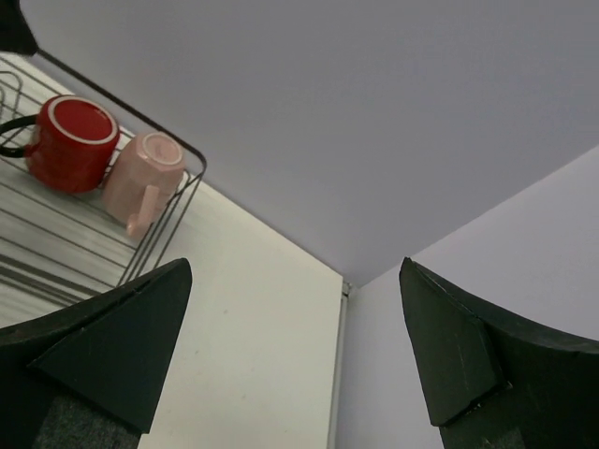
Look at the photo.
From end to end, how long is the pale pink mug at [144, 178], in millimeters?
I make the pale pink mug at [144, 178] about 126 mm.
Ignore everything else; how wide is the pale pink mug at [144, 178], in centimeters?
7.3 cm
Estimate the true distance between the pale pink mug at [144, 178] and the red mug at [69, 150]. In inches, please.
approx 3.2 in
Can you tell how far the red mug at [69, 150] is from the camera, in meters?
About 0.403 m.
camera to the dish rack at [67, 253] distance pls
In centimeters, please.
I'd estimate 43.5 cm.
